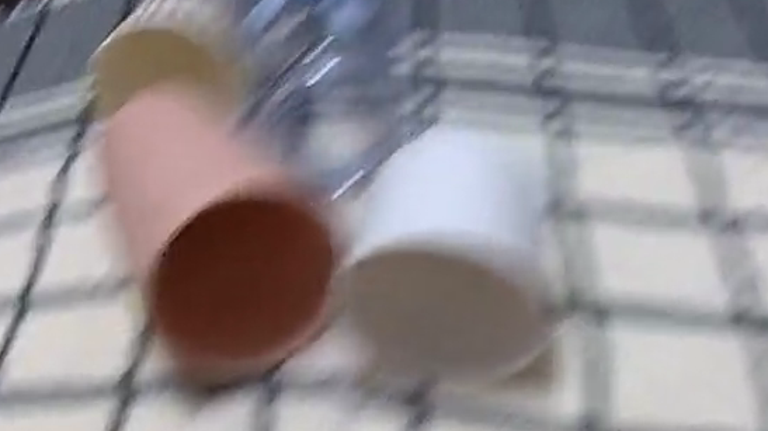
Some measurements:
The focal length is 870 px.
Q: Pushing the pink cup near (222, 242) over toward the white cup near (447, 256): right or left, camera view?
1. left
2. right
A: 2.
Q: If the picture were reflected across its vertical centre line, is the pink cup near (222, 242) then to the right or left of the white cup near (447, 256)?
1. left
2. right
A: 2.
